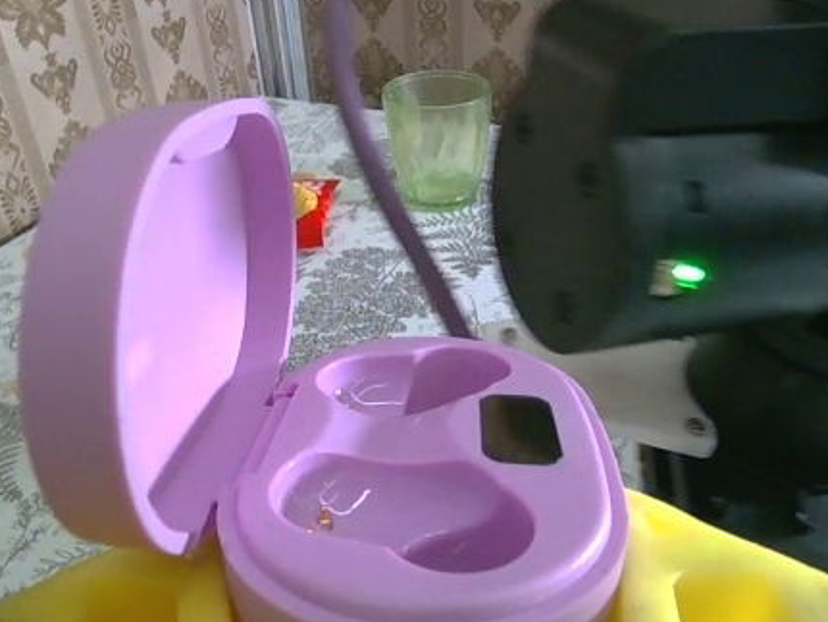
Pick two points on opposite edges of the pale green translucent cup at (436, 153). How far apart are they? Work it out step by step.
Real size ≈ 11.4 cm
Endpoints: (436, 70), (436, 210)
Apparent size = 210 − 70 = 140 px
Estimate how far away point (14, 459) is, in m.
0.383
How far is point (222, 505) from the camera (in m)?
0.070
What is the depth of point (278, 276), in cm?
10.6
